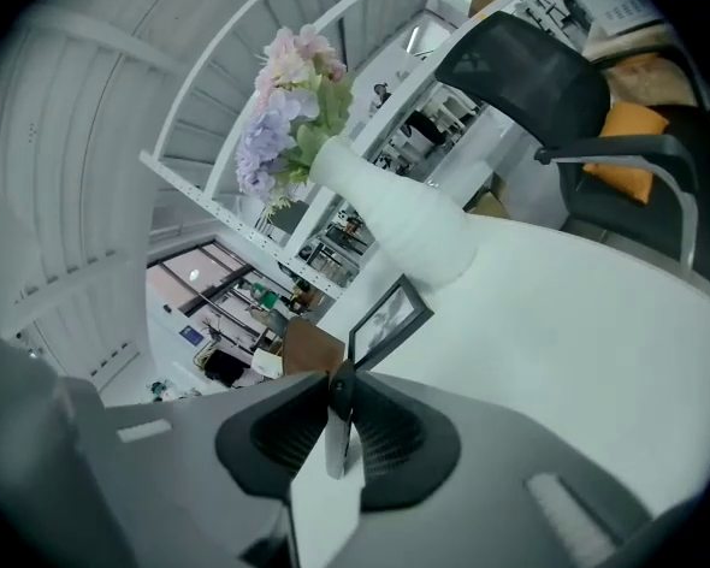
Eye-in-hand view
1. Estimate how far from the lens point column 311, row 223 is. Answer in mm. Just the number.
608
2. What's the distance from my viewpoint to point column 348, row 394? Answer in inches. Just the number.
3.9
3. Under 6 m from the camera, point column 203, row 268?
Yep.
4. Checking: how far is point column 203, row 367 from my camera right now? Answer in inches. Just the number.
93.0
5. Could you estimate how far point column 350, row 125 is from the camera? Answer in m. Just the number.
3.849
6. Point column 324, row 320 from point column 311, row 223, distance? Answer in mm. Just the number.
356
